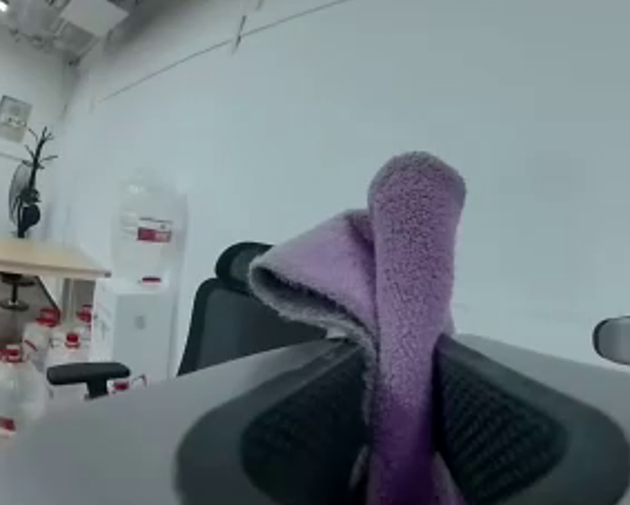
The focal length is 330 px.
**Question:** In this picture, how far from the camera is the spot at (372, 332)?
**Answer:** roughly 9.7 cm

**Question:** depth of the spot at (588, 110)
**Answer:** roughly 58.1 cm

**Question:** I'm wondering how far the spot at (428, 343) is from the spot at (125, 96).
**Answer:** roughly 330.3 cm

